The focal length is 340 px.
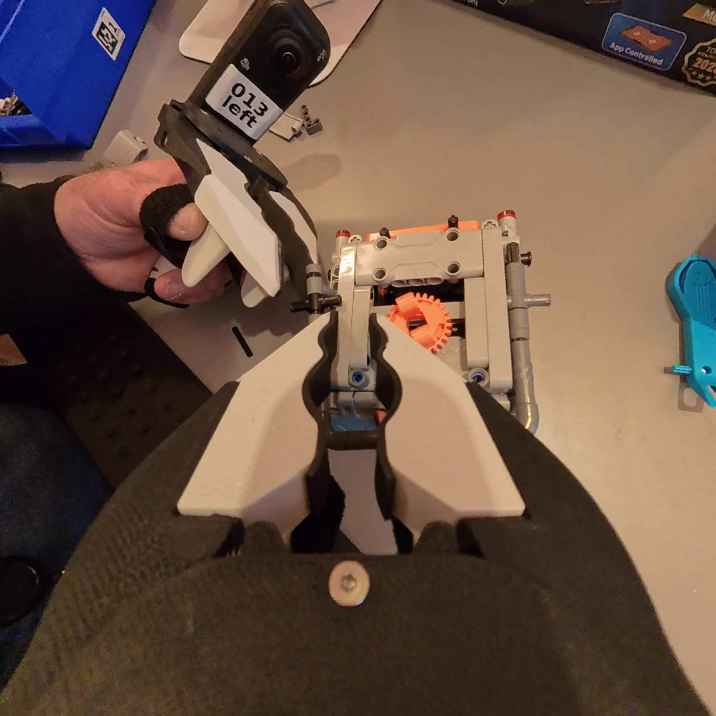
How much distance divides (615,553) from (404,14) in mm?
461

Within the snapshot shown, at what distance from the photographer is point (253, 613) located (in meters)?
0.047

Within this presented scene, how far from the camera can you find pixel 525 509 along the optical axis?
0.065 meters

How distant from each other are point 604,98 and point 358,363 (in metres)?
0.301

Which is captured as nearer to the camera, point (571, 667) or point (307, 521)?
point (571, 667)

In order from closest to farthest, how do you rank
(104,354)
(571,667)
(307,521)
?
(571,667) < (307,521) < (104,354)

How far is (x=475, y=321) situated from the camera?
0.138 m

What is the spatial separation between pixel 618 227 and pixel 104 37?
1.894ft

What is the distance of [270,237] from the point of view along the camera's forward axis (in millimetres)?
152

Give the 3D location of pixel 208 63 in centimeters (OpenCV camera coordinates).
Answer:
(-17.2, -33.8, 37.8)

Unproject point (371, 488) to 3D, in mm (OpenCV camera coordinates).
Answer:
(8, 88, 234)

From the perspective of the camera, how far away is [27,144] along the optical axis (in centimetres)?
38.2

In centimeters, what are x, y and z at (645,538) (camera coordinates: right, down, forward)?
(15.9, 10.0, 19.4)

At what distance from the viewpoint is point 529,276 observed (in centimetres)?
24.2

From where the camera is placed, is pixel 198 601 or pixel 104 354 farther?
pixel 104 354

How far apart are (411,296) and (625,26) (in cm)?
29.1

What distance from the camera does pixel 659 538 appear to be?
193mm

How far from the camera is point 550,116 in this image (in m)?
0.267

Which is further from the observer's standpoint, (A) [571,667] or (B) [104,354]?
(B) [104,354]

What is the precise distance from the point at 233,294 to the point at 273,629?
0.287 meters

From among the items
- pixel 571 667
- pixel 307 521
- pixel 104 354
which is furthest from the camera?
pixel 104 354

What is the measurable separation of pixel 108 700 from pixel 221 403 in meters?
0.054

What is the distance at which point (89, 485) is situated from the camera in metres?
0.244
